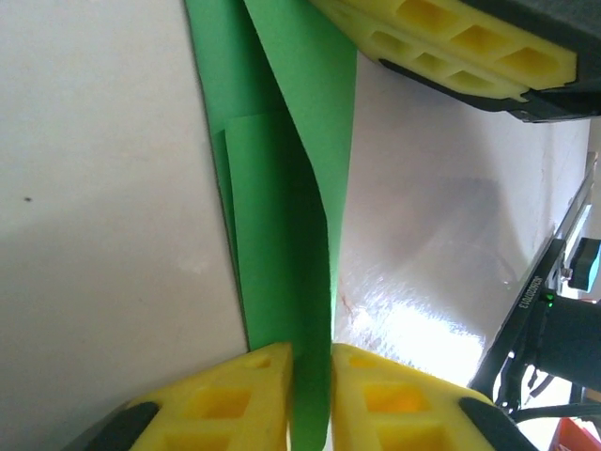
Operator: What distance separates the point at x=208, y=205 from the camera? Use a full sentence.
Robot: Measured from the camera, the point at x=208, y=205 is 7.6 cm away.
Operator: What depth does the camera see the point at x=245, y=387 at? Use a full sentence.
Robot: The distance from the camera to the point at x=245, y=387 is 7.0 cm.
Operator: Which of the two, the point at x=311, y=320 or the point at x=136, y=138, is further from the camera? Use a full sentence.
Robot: From the camera's viewpoint, the farther of the point at x=311, y=320 and the point at x=136, y=138 is the point at x=311, y=320.
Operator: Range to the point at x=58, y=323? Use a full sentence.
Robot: The point at x=58, y=323 sits 5.9 cm from the camera.
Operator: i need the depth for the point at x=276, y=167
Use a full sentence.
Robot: Along the camera's viewing axis, the point at x=276, y=167 is 8.2 cm out.
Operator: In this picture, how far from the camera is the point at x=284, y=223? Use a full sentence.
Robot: The depth of the point at x=284, y=223 is 8.6 cm.
